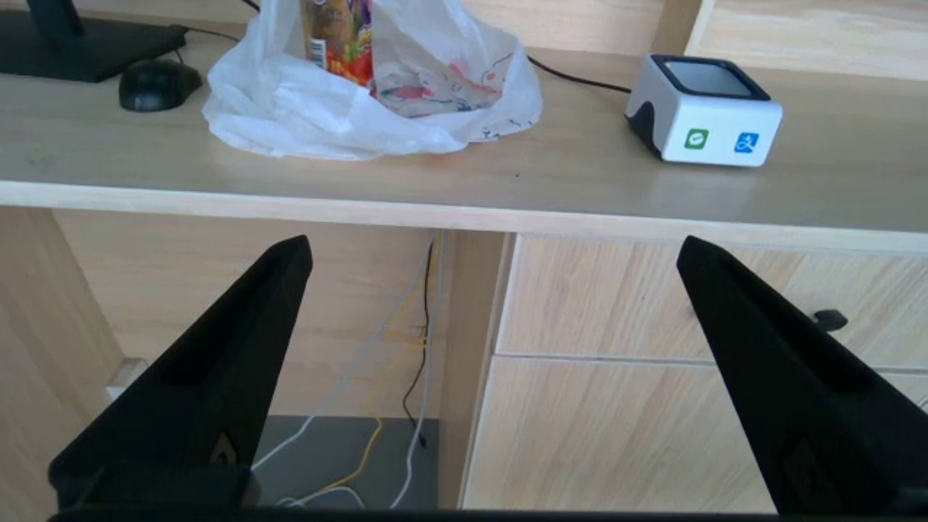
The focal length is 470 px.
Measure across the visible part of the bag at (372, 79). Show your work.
Actual span ≈ 27.0 cm
Edges: (209, 79), (537, 79)
Span in pixels = 537 - 209 = 328 px
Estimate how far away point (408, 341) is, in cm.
101.4
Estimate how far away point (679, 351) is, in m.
0.430
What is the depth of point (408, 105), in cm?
43.0
